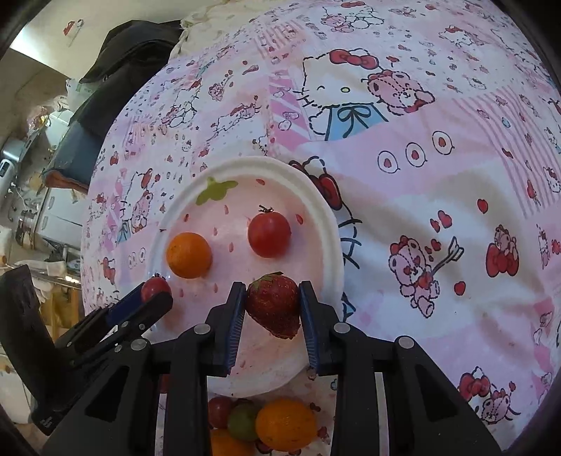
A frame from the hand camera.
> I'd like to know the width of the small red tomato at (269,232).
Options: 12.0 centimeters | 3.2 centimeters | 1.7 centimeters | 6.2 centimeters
3.2 centimeters
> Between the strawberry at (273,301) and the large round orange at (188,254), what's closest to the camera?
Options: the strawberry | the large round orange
the strawberry
